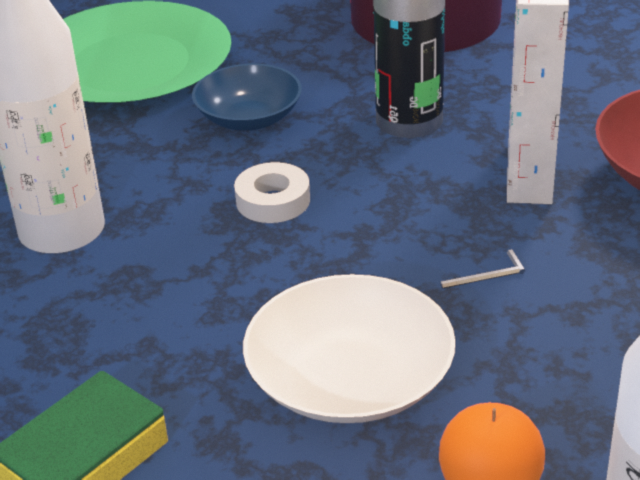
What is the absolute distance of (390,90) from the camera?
1.181 metres

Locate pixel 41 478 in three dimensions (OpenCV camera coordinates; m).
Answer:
(-0.184, 0.158, 0.837)

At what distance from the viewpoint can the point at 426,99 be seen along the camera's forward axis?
1184 mm

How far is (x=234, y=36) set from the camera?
4.537ft

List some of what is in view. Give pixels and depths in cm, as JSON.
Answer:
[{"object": "plate", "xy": [144, 49], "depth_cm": 136.0}, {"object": "hex key", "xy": [487, 275], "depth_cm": 102.9}]

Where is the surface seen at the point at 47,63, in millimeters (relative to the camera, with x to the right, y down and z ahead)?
(-212, -137, 984)

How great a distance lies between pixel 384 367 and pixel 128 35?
1.969ft

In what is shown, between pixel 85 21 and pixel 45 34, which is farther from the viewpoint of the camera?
pixel 85 21

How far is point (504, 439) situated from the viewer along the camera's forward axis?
2.650 ft

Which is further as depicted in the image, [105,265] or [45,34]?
[105,265]

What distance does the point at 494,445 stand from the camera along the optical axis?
0.806 metres

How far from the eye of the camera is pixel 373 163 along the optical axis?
1.174m

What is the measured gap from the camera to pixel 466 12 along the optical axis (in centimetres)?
131.3

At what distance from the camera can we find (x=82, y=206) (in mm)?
1072

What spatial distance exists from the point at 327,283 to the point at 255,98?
0.340 m

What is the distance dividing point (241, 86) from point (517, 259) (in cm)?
37.4

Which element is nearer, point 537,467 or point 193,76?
point 537,467

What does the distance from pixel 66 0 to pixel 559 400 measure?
0.824 m
